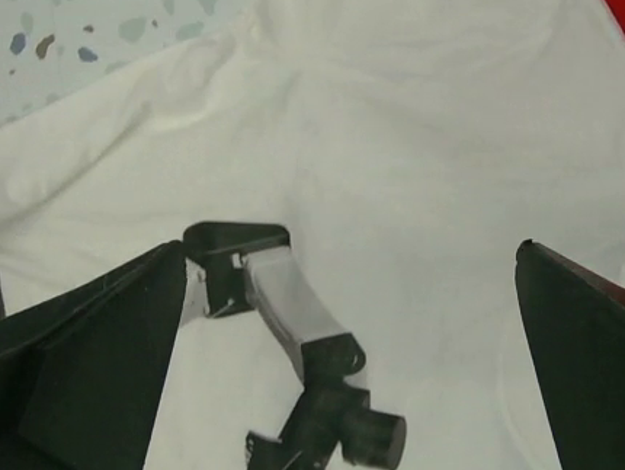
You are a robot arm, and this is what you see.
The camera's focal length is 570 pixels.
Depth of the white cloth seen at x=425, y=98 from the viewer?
35 cm
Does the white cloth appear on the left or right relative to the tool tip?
Right
